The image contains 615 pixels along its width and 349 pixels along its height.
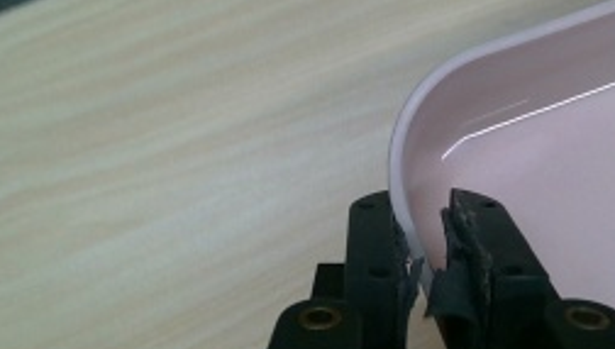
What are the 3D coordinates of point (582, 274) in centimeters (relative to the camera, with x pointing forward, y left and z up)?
(15.4, -8.6, -3.1)

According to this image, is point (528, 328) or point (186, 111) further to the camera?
point (186, 111)

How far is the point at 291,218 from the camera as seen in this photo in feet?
0.736

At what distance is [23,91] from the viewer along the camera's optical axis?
0.256 meters

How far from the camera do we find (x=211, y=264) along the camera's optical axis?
22.5cm

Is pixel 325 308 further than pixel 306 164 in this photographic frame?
No

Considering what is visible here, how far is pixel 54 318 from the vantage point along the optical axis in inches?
9.03

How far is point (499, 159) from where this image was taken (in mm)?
163

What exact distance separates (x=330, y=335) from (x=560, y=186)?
0.121m

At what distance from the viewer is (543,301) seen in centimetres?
7.2

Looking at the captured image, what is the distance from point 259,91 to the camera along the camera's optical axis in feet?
0.788

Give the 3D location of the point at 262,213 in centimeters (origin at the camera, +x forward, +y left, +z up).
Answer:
(22.7, 1.8, -1.7)

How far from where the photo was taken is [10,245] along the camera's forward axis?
0.240 m

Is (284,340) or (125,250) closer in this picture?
(284,340)

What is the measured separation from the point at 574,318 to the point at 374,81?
0.579ft

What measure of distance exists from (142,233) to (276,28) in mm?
107

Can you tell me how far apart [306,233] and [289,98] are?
0.196 ft

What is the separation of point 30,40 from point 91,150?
6.2 cm

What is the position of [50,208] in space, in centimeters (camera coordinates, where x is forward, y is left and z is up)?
(24.1, 10.8, -1.5)

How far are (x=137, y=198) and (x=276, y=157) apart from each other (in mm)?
62

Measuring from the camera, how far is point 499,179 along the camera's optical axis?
162 millimetres

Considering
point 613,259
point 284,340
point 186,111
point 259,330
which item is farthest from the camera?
point 186,111

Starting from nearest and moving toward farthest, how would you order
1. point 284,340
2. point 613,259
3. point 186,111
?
1. point 284,340
2. point 613,259
3. point 186,111
